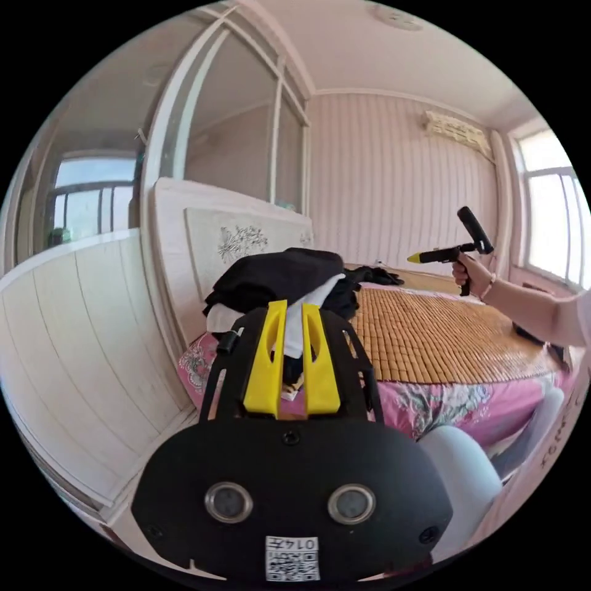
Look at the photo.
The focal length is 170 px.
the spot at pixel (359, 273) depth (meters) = 1.42
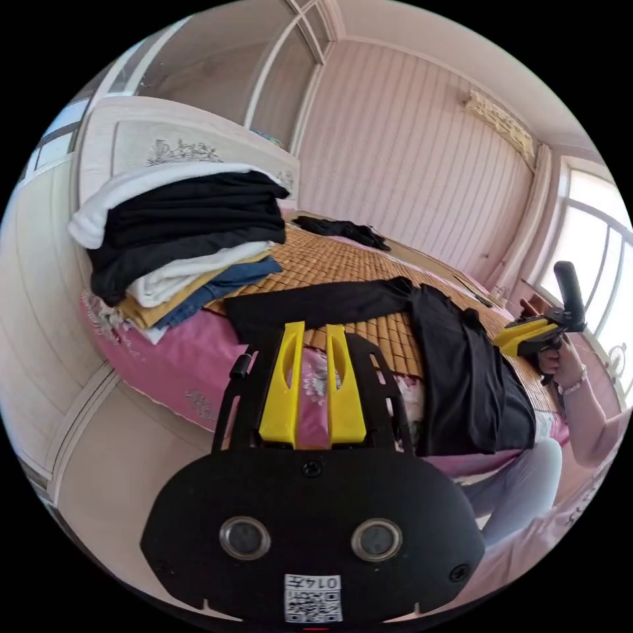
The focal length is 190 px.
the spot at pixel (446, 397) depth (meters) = 0.31
